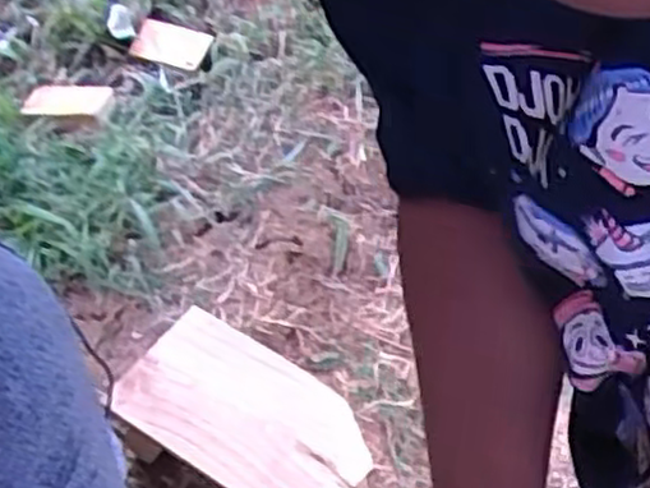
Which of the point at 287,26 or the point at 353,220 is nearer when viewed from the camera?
the point at 353,220

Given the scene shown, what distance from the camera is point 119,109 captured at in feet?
5.789

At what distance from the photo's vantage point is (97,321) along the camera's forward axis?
1478 millimetres

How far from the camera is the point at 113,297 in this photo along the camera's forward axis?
1507 mm

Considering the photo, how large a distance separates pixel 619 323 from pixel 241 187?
1339 millimetres

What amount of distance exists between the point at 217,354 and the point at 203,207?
0.364 m

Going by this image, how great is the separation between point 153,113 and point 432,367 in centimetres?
133.9

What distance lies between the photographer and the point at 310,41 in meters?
1.781

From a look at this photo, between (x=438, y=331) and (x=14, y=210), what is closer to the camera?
(x=438, y=331)

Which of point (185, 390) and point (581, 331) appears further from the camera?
point (185, 390)

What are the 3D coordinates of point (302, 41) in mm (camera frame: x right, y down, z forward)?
(-42, -376, 1792)

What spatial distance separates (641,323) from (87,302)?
4.218 ft

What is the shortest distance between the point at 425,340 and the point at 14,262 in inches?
19.51

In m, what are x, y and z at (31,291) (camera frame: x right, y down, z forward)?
(-0.259, 0.043, 0.856)

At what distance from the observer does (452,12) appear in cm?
45.0

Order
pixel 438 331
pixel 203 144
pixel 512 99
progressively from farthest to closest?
1. pixel 203 144
2. pixel 438 331
3. pixel 512 99

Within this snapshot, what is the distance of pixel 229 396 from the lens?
1269 millimetres

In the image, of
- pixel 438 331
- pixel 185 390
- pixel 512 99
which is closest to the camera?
pixel 512 99

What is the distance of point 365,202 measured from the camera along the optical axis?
5.317 ft

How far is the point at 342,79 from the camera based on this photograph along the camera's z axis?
171.1 cm

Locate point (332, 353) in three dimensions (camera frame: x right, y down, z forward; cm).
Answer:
(1.2, 17.0, 147.5)

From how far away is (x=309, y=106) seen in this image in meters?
1.688

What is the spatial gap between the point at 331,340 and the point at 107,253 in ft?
1.259
